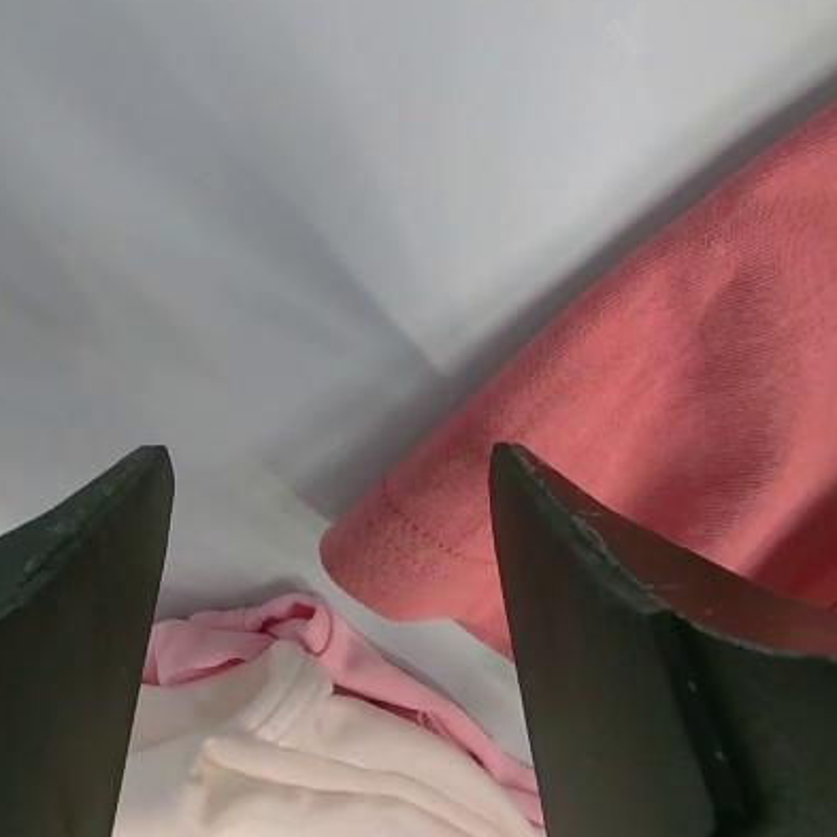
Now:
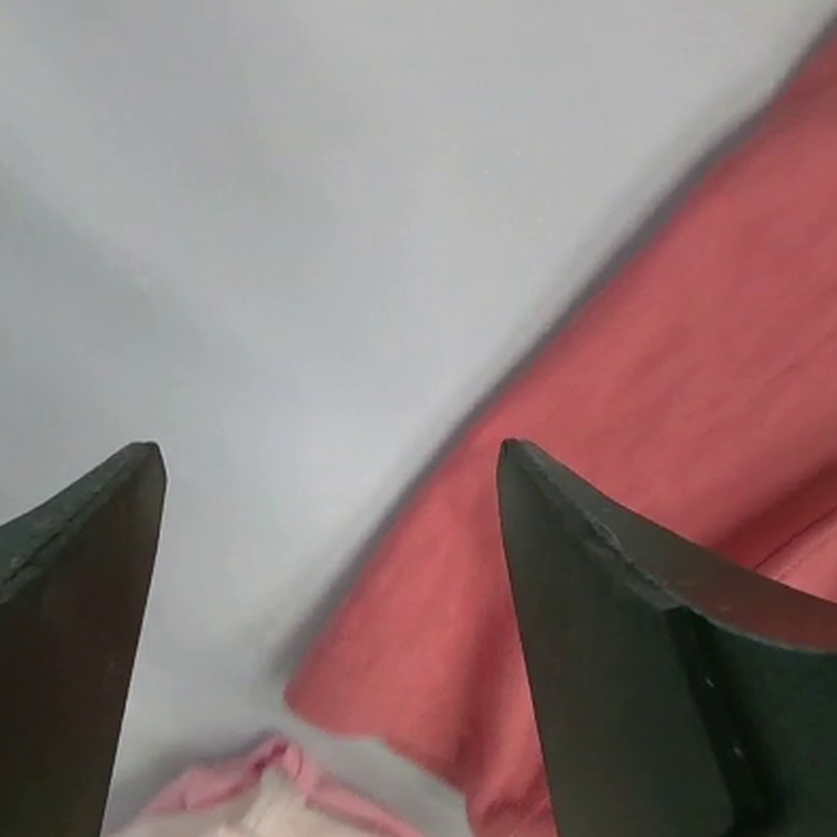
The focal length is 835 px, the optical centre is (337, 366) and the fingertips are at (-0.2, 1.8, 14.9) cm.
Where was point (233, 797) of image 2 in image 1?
[227, 672]
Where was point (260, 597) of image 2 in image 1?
[286, 420]
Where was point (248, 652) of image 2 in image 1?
[269, 479]
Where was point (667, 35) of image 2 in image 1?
out of view
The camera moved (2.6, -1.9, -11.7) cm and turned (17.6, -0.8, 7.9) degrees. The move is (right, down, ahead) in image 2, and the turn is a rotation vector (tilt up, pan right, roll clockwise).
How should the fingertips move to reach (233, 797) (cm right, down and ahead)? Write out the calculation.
Match in image 1: (227, 672)
Lens distortion: small
Without the rotation = (227, 672) rotated by (-17.6, 0.8, -7.9) degrees = (290, 1025)
Shift in y = 1025 - 797 = 228 px
Pixels from centre = 1025 - 366 = 659 px
Depth = (focal length * move down - pixels from centre * move ahead) / shift = (835 * (-1.9) - 659 * (-11.7)) / 228 = (-1586.5 - (-7710.3)) / 228 = 6123.8 / 228 = 26.9 cm
Right of the camera ≈ -3.4 cm
Down from the camera ≈ 14.1 cm
Offset = (right, down, depth) - fingertips = (-3.4, 14.1, 26.9) - (-0.2, 1.8, 14.9) = (-3.2, 12.3, 12.0) cm
Between the fingers? no
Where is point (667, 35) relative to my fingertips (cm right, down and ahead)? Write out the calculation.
Match in image 1: out of view, so can't triangulate
Depth ≈ 22.2 cm
Right of the camera ≈ 8.9 cm
Down from the camera ≈ -8.9 cm
Offset = (right, down, depth) - fingertips = (8.9, -8.9, 22.2) - (-0.2, 1.8, 14.9) = (9.1, -10.7, 7.3) cm
Between the fingers? no
